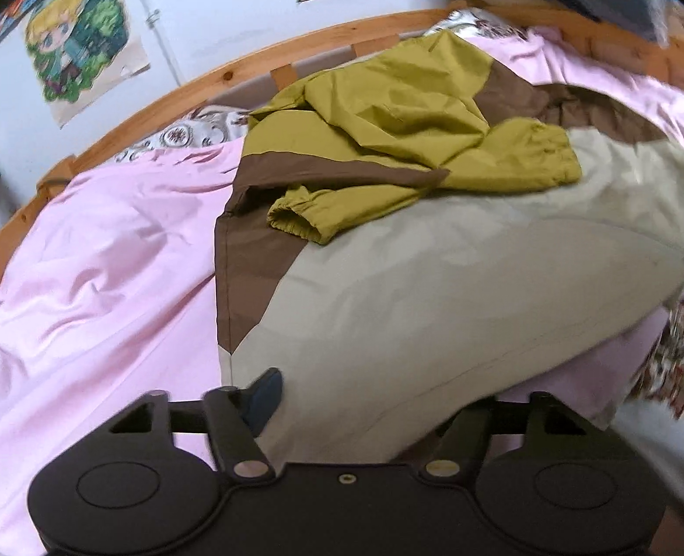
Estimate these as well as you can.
<question>Give me the depth of the spot at pixel <420, 290>.</question>
<answer>~8.4 inches</answer>
<question>Give me the depth of the spot at pixel <547, 406>.</question>
<answer>~3.1 inches</answer>
<question>Give me the depth of the spot at pixel <131, 387>.</question>
<answer>~7.6 inches</answer>
<question>Give me the depth of the spot at pixel <232, 141>.</question>
<answer>~21.2 inches</answer>
<question>Give me the depth of the spot at pixel <362, 74>.</question>
<answer>~17.5 inches</answer>
<question>Give me the depth of the spot at pixel <493, 228>.</question>
<answer>~9.9 inches</answer>
<question>Tell me the distance from the viewpoint to the spot at pixel <383, 188>.</question>
<answer>~12.0 inches</answer>
<question>From the spot at pixel <547, 406>, how far is the spot at pixel <131, 387>?</question>
<answer>~9.7 inches</answer>
